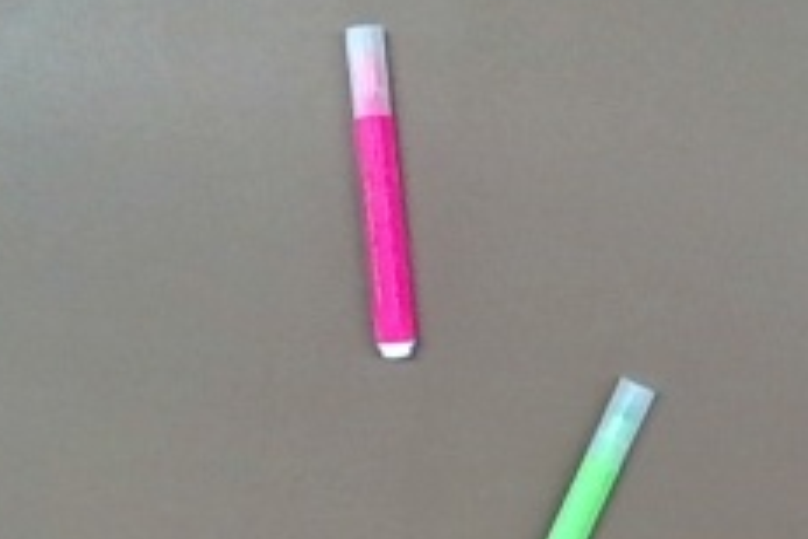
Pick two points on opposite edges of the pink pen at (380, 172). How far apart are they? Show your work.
True size ≈ 13.3 cm
Opposite edges: (366, 25), (398, 359)
Apparent size = √((398 − 366)² + (359 − 25)²) = 336 px
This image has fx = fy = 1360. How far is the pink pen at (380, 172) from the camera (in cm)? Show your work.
Depth = focal length × true size ÷ apparent size = 1360 × 13.3 ÷ 336 = 53.8 cm
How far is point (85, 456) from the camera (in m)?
0.571
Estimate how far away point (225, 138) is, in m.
0.550
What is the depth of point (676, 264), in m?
0.556
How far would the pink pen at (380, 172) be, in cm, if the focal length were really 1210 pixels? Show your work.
Depth = focal length × true size ÷ apparent size = 1210 × 13.3 ÷ 336 = 47.9 cm
